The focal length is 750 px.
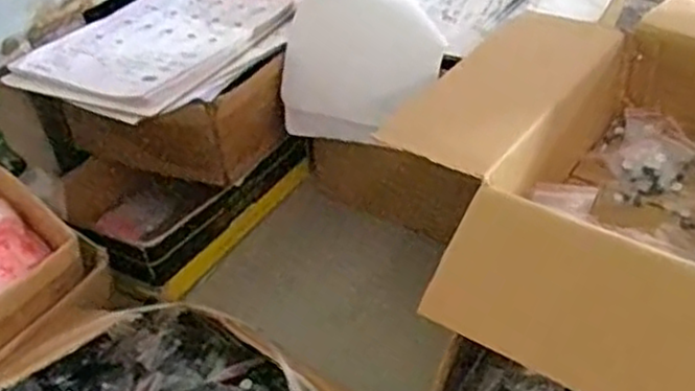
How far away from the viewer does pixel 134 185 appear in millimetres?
977

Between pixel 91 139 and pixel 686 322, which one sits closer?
pixel 686 322

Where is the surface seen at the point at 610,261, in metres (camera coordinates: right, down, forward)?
(0.213, 0.054, 0.603)

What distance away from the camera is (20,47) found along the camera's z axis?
91.8 centimetres

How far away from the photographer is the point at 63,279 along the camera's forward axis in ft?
2.475

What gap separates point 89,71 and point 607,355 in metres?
0.634

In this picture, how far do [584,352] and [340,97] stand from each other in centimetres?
41.3

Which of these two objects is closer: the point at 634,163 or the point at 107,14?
the point at 634,163

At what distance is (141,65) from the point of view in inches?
34.32

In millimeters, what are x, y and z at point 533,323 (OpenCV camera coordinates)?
(155, 106, 619)

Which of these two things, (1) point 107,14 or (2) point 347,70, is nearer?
(2) point 347,70

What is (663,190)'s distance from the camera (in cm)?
77.3

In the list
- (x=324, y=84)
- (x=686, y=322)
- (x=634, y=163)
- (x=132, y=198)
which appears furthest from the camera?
(x=132, y=198)

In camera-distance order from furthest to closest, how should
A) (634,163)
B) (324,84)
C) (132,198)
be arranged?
(132,198)
(324,84)
(634,163)

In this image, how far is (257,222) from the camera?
996mm

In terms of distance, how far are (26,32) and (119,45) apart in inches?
4.44

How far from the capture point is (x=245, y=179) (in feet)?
3.041

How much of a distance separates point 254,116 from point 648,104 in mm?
459

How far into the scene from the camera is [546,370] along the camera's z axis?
614mm

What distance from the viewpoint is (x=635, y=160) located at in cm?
80.1

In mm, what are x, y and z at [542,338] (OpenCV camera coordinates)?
(162, 118, 618)

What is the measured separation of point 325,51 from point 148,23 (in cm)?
25.0

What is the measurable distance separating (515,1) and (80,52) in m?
0.530
